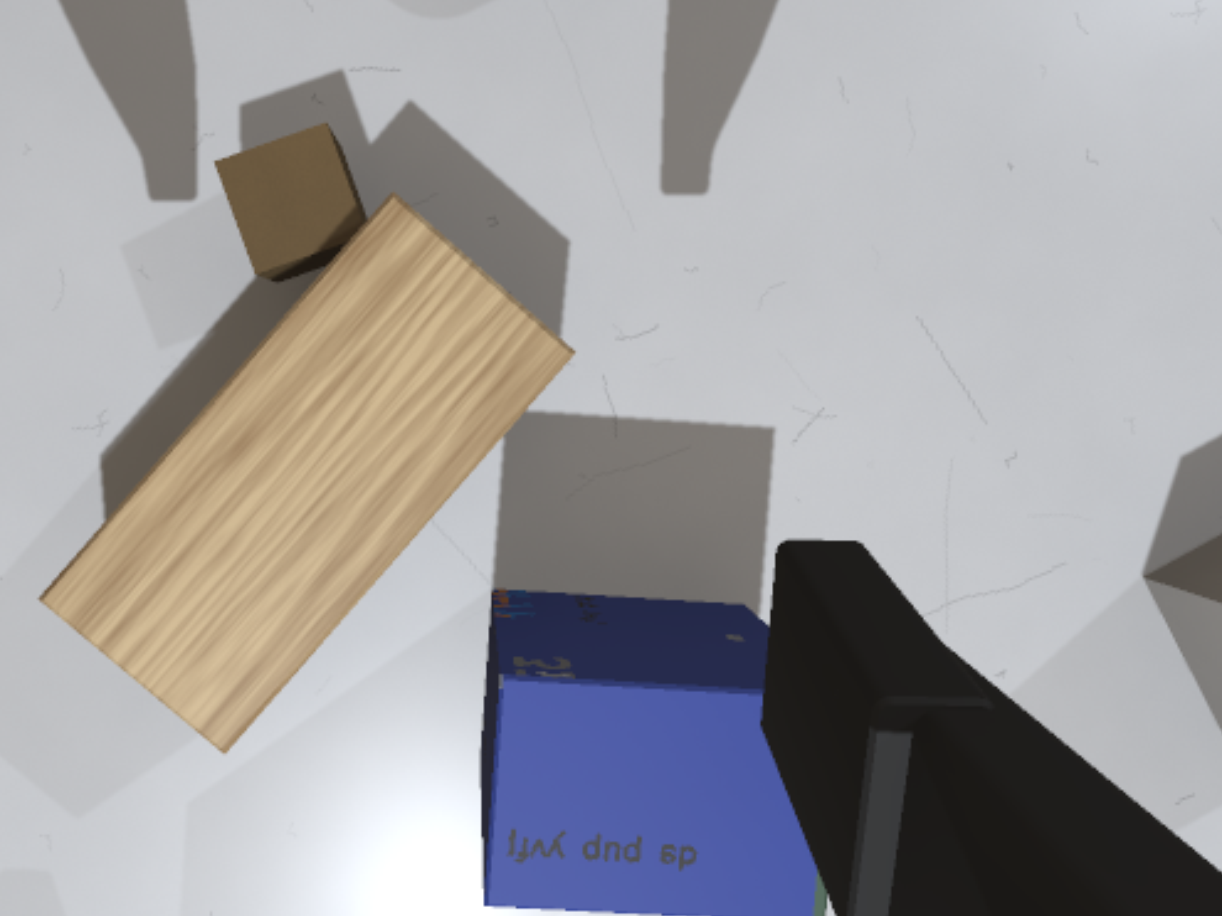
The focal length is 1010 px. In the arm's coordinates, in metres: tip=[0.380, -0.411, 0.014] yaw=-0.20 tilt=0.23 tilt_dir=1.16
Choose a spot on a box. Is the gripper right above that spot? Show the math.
Box: pixel (635, 764)
Where the gripper would land: (403, 519)
Error right in the picture ~ 0.046 m
Error up in the picture ~ -0.040 m
Picture right, in the arm's axes = (cos(yaw), sin(yaw)) = (cos(-0.20), sin(-0.20)) = (0.980, -0.199)
Picture up, in the arm's axes = (-sin(yaw), cos(yaw)) = (0.199, 0.980)
Move = error right * picture right + error up * picture up = 0.046 * (0.980, -0.199) + (-0.040) * (0.199, 0.980) = (0.037, -0.048) m
Goal = tip + move = (0.380, -0.411) + (0.037, -0.048) = (0.417, -0.459) m
Length of the move = sqrt(0.037**2 + (-0.048)**2) = 0.061 m
Lined up (within 0.02 m)? 0.061 >= 0.02, so no
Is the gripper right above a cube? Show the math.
Cube: pixel (292, 201)
Where the gripper would land: (403, 519)
Error right in the picture ~ -0.026 m
Error up in the picture ~ 0.068 m
Picture right, in the arm's axes = (cos(yaw), sin(yaw)) = (cos(-0.20), sin(-0.20)) = (0.980, -0.199)
Picture up, in the arm's axes = (-sin(yaw), cos(yaw)) = (0.199, 0.980)
Move = error right * picture right + error up * picture up = -0.026 * (0.980, -0.199) + 0.068 * (0.199, 0.980) = (-0.012, 0.072) m
Goal = tip + move = (0.380, -0.411) + (-0.012, 0.072) = (0.368, -0.339) m
Length of the move = sqrt((-0.012)**2 + 0.072**2) = 0.073 m
Lined up (within 0.02 m)? 0.073 >= 0.02, so no
